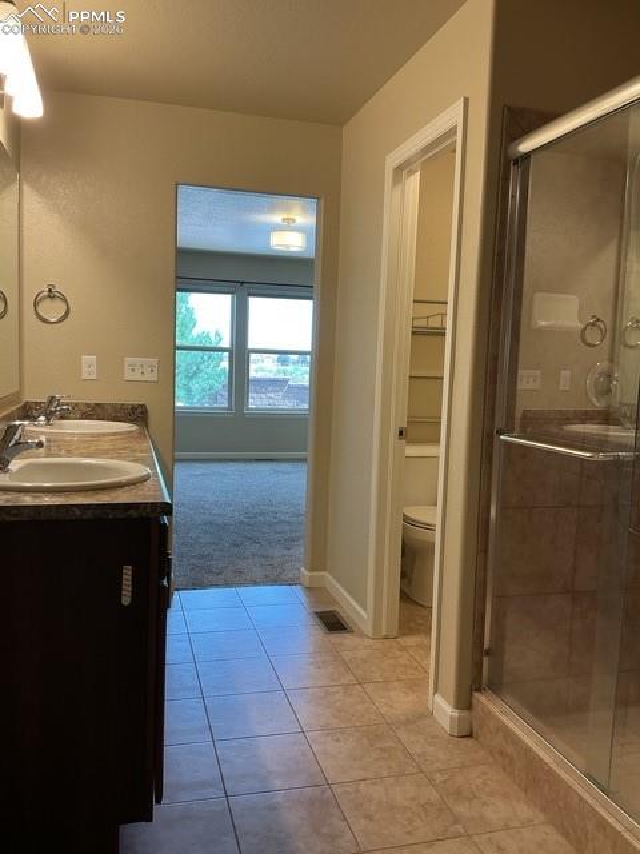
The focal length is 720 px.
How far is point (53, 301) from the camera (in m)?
3.35
